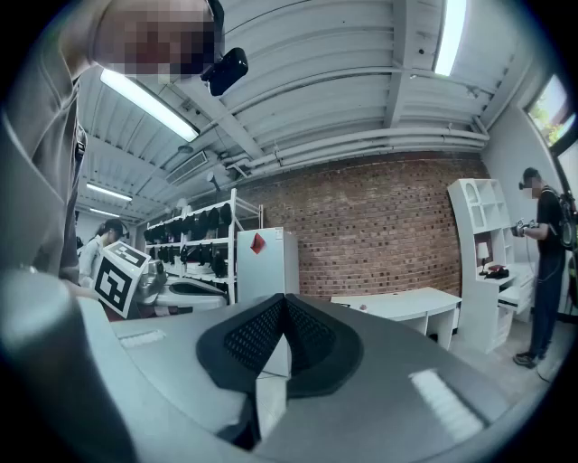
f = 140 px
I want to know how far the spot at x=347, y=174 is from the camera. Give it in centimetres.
About 165.2 centimetres.

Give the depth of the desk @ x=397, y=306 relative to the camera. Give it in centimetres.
About 90.0 centimetres.

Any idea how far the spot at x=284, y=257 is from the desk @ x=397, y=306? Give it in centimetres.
About 110.9 centimetres.

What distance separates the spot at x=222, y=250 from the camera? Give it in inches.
About 54.3 inches.

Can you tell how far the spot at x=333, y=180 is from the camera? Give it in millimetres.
About 1699 millimetres.

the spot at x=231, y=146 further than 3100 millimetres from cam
No.

